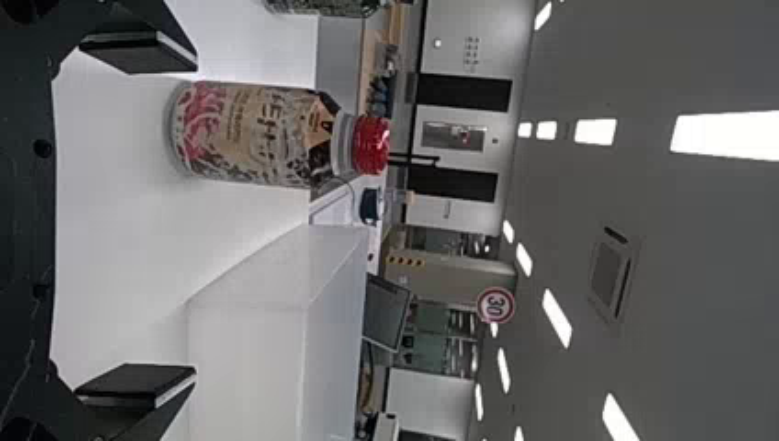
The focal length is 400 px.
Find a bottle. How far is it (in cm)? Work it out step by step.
Position in the image: (263, 135)
Edges: (172, 127), (388, 146)
Apparent span = √((388 − 172)² + (146 − 127)²) = 217 px
Actual span ≈ 13.1 cm
Depth = focal length × actual span ÷ apparent span = 400 × 13.1 ÷ 217 = 24.1 cm
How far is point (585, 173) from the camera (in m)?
4.394
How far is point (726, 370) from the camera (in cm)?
223.0
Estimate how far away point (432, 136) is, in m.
7.409
